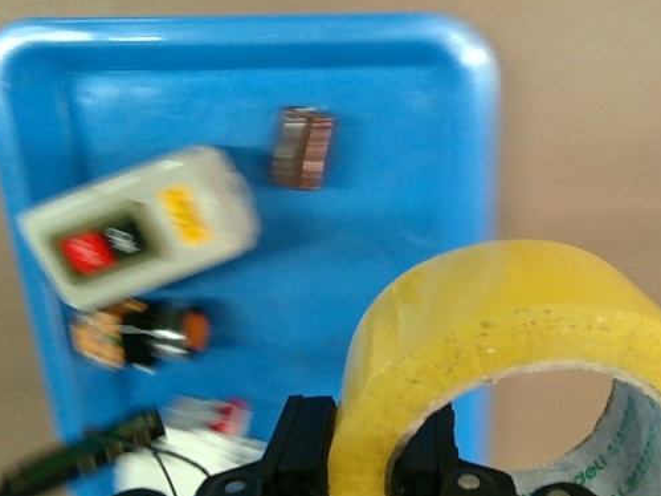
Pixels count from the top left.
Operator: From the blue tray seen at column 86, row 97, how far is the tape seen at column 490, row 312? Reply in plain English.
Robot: Straight-line distance, the blue tray seen at column 86, row 97 to the tape seen at column 490, row 312: 0.281 meters.
